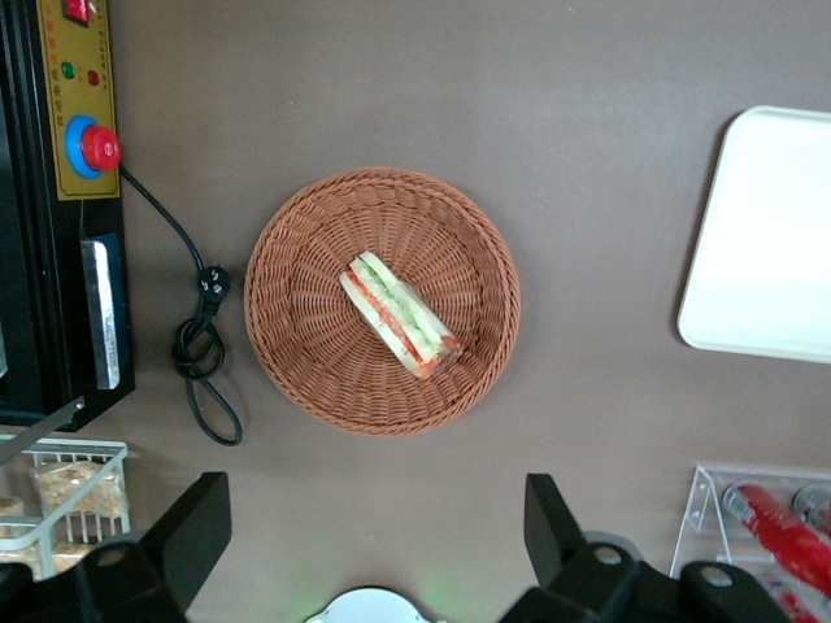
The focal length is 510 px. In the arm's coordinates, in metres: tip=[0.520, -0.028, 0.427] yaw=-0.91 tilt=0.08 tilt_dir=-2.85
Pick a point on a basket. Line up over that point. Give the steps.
Basket: pixel (300, 351)
Where the gripper would land: (415, 279)
Offset right in the image ≈ -0.136 m
Offset up in the image ≈ -0.083 m
Image right, in the arm's axes = (cos(yaw), sin(yaw)) = (cos(-0.91), sin(-0.91)) = (0.614, -0.790)
Image up, in the arm's axes = (-sin(yaw), cos(yaw)) = (0.790, 0.614)
Move = offset right · image right + offset up · image up = -0.136 · (0.614, -0.790) + (-0.083) · (0.790, 0.614) = (-0.149, 0.056) m
Target = tip + move = (0.520, -0.028) + (-0.149, 0.056) = (0.371, 0.028) m
Distance to move = √((-0.149)² + 0.056²) = 0.159 m
Lined up before the move (within 0.02 m)? 0.159 ≥ 0.02, so no
